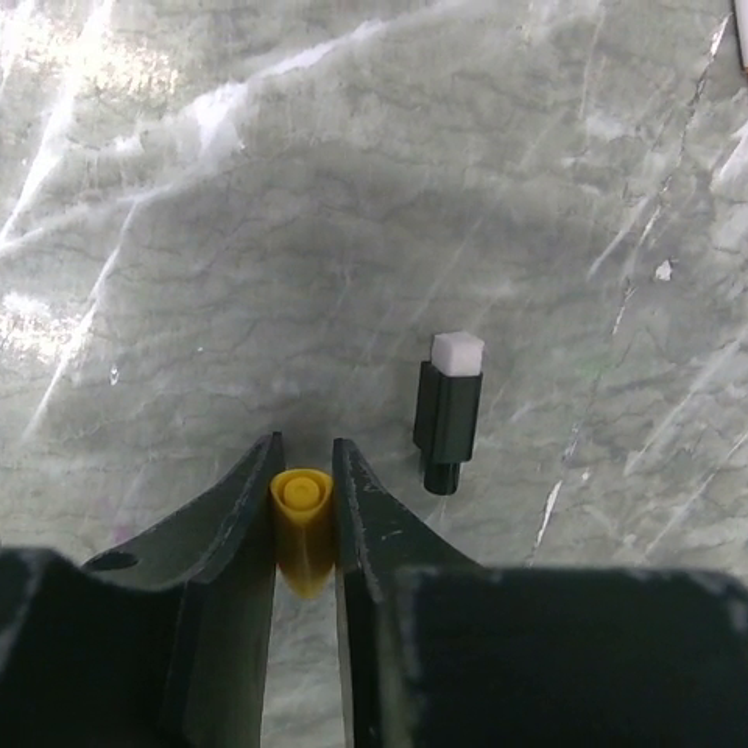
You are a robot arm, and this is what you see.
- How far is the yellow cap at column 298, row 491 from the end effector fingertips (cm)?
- Around 2.9 centimetres.
